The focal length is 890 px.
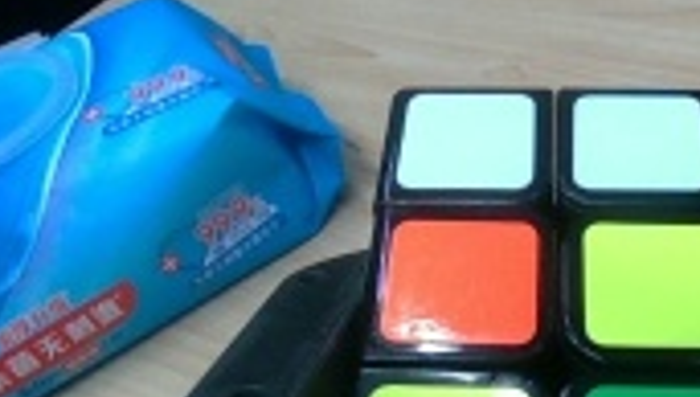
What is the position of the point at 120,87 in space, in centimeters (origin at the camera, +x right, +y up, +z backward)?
(-7.3, 3.6, -32.3)

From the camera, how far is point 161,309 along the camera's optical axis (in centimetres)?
31.8

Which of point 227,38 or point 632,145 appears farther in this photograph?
point 227,38

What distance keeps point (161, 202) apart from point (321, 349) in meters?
0.239

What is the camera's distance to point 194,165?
11.86 inches

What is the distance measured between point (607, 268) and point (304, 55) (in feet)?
1.251

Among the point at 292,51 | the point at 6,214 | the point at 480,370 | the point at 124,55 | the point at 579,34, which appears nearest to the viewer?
the point at 480,370

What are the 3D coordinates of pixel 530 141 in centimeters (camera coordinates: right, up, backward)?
(1.8, 0.6, -8.7)

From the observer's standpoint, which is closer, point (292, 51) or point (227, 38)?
point (227, 38)

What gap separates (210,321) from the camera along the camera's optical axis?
32.1 cm

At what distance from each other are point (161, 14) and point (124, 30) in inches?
0.59

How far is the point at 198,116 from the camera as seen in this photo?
0.301 metres

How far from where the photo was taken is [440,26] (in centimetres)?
42.1

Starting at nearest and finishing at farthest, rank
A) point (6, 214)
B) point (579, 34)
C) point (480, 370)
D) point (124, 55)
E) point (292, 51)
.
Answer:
point (480, 370)
point (6, 214)
point (124, 55)
point (579, 34)
point (292, 51)

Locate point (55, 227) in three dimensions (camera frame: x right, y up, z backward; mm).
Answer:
(-87, -10, -298)

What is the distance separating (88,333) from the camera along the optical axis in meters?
0.309

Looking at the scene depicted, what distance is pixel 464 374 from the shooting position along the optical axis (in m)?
0.071

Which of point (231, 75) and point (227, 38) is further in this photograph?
point (227, 38)

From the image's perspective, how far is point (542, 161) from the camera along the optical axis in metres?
0.085

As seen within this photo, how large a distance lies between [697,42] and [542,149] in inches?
11.17

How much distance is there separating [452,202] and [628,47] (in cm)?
29.5

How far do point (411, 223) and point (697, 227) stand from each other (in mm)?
26

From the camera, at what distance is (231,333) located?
0.312 metres
